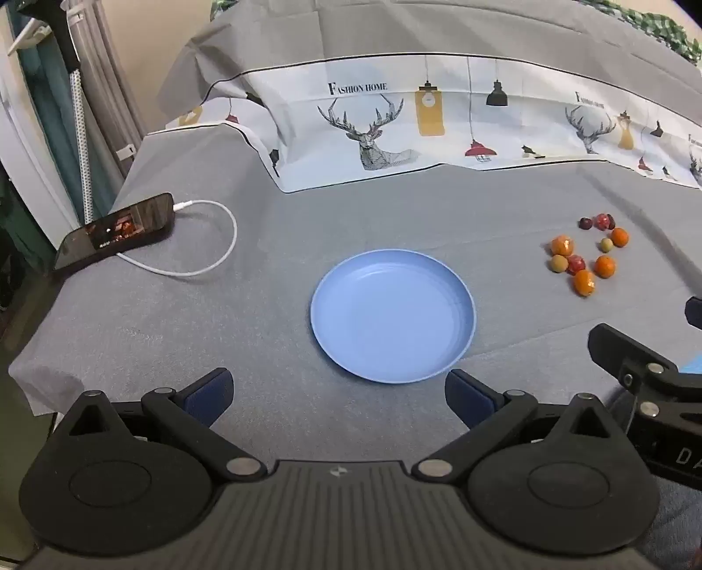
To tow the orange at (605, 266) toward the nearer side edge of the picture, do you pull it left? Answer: no
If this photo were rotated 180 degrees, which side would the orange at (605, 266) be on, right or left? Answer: left
